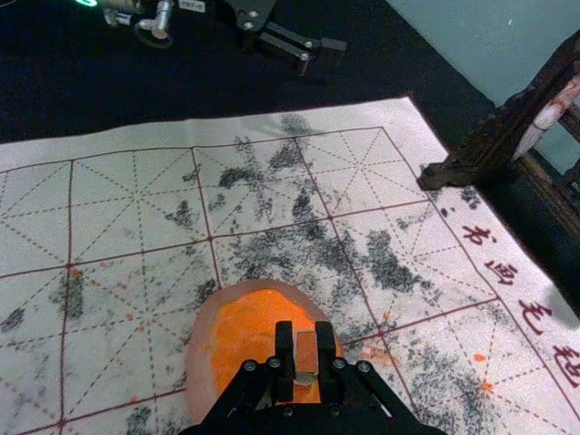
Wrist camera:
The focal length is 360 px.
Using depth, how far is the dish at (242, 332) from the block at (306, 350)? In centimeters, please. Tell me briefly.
Somewhere around 7.5 centimeters.
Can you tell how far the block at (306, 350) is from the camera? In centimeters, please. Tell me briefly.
I'd say 15.5 centimeters.
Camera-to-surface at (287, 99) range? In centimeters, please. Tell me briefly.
Close to 38.5 centimeters.
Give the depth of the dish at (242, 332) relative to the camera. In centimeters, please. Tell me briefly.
21.9 centimeters from the camera.
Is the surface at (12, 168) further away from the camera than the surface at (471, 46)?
No
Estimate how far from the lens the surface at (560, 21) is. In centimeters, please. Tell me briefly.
I'd estimate 34.4 centimeters.
